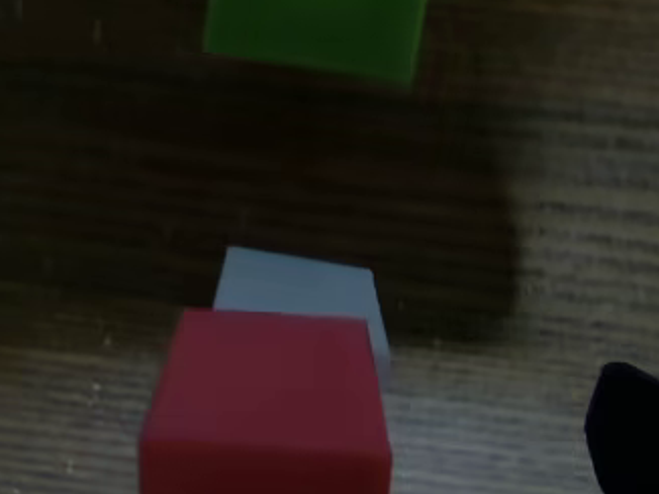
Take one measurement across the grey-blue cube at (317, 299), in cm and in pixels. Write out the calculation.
Physical size ≈ 2.9 cm
Opposite edges: (224, 263), (382, 324)
Size in the image = √((382 − 224)² + (324 − 263)²) = 169 px
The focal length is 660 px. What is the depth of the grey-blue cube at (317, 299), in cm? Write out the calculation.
Depth = focal length × physical size ÷ size in the image = 660 × 2.9 ÷ 169 = 11.3 cm
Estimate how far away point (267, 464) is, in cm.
6.5
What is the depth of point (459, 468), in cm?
12.5
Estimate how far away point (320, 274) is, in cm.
11.3
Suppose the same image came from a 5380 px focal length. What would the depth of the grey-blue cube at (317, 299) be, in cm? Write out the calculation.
Depth = focal length × physical size ÷ size in the image = 5380 × 2.9 ÷ 169 = 92.3 cm
